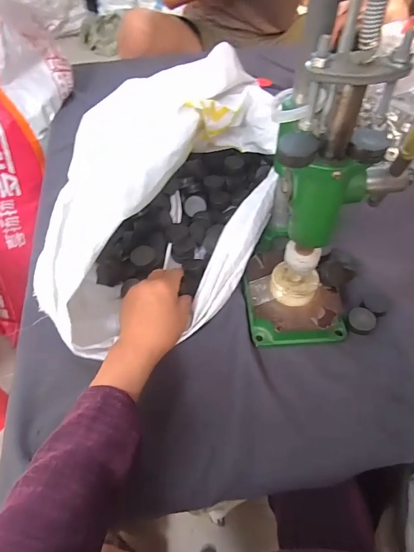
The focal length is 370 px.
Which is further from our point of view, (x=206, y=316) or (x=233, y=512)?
(x=233, y=512)

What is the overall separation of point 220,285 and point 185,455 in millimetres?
196

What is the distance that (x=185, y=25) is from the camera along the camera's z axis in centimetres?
103.9

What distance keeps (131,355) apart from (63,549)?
158 mm

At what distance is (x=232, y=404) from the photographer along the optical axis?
1.312 ft

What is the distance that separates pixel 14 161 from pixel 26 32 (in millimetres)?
276

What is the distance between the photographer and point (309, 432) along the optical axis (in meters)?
0.38

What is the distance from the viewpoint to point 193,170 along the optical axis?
57.8 cm

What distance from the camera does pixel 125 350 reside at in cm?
37.1

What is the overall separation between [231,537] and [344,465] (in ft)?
1.68

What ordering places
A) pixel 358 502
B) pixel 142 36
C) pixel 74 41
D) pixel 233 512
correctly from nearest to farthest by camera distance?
pixel 358 502
pixel 233 512
pixel 142 36
pixel 74 41

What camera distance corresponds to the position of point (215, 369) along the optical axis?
0.42 meters

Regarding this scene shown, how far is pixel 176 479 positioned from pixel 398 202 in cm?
54.1

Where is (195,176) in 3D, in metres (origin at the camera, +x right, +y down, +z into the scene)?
(-0.018, -0.158, 0.579)

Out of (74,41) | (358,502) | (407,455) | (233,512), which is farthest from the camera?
(74,41)

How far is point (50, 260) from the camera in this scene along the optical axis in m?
0.39

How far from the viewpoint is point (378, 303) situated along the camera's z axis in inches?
19.21

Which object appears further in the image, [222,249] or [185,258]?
[185,258]

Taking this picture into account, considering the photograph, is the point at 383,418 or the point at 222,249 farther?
the point at 222,249

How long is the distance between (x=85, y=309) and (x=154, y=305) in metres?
0.12

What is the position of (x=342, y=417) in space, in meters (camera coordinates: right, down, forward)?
(0.145, 0.151, 0.391)

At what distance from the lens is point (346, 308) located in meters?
0.48

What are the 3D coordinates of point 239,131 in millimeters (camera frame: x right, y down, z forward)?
(49, -218, 552)
